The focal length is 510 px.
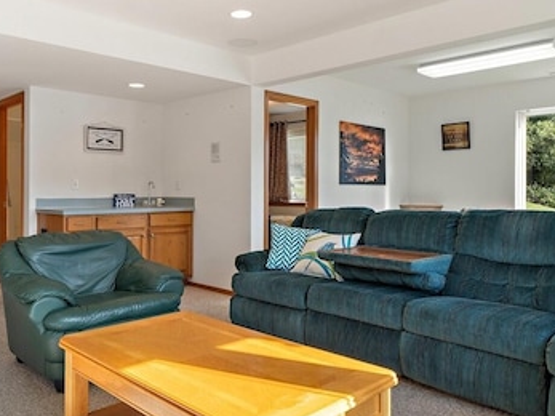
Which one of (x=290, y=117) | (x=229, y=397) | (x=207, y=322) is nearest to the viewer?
(x=229, y=397)

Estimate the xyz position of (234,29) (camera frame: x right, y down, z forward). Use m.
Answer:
(-0.38, -1.51, 4.25)

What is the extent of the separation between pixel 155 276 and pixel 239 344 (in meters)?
1.30

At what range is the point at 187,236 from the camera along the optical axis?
19.3 feet

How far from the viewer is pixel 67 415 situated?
216 cm

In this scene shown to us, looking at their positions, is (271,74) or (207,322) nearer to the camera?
(207,322)

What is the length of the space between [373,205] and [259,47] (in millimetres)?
2977

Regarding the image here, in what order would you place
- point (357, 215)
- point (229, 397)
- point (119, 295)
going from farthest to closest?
point (357, 215) → point (119, 295) → point (229, 397)

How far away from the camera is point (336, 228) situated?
3.97 meters

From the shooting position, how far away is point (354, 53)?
4292 mm

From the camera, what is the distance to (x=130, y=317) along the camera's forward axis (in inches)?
115

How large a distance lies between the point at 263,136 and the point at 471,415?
3.41 m

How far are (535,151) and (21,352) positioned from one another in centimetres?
608

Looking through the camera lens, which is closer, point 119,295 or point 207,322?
point 207,322

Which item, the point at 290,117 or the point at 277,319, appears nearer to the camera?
the point at 277,319

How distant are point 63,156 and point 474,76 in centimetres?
476

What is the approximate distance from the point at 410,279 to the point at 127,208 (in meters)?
3.33

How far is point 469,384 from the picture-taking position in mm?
2686

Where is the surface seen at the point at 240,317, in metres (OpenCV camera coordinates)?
(-0.29, 0.83, 3.84)

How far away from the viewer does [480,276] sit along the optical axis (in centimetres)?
314

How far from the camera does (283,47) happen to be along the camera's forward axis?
4812mm

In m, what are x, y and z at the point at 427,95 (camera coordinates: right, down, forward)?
(2.07, -1.58, 7.29)

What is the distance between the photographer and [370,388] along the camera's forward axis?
175cm
